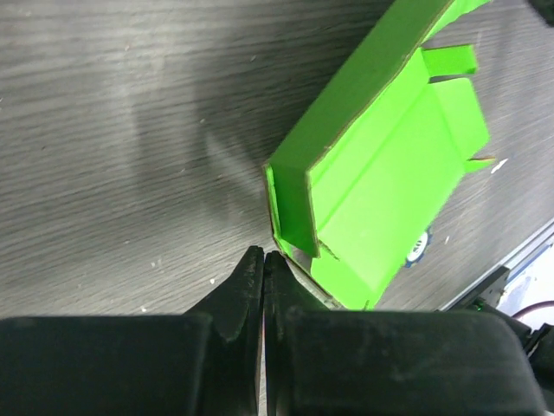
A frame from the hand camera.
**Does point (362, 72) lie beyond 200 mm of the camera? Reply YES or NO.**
NO

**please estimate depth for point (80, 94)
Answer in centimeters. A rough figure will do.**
12 cm

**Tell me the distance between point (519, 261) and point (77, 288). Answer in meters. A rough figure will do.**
0.58 m

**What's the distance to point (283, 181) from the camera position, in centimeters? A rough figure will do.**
13 cm

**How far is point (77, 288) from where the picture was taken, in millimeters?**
140 mm

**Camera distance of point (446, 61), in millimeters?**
210 mm

